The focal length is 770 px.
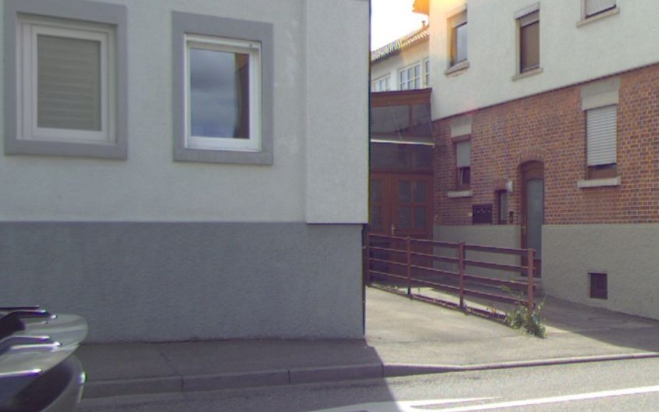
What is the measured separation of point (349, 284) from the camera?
32.9ft

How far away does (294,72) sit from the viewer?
9920 millimetres

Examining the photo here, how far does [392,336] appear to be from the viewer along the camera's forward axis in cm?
1033

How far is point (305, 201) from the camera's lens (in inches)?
387

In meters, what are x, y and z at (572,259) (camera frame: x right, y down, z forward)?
(4.75, 1.01, 14.56)

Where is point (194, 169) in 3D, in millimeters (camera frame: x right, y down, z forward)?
(-1524, -398, 9495)

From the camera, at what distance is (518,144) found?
1639 cm

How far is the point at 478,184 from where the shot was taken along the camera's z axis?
18000 millimetres

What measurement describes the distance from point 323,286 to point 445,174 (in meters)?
10.2

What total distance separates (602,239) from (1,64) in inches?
388

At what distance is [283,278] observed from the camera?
384 inches

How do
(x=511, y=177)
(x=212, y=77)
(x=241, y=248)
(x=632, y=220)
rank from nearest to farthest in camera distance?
(x=241, y=248) < (x=632, y=220) < (x=212, y=77) < (x=511, y=177)

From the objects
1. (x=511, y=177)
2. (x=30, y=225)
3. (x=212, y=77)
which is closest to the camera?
(x=30, y=225)

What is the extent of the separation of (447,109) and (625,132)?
671 cm

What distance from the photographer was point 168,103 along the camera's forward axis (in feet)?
30.8

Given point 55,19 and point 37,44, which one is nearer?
point 55,19

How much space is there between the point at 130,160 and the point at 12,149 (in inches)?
44.9

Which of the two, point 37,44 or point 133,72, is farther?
point 37,44

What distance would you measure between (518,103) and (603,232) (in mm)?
3968

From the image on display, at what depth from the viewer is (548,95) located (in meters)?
15.4

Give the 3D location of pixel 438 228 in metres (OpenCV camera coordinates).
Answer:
(2.82, 0.55, 19.77)

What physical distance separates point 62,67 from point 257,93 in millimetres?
4767

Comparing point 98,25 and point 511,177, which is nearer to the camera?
point 98,25
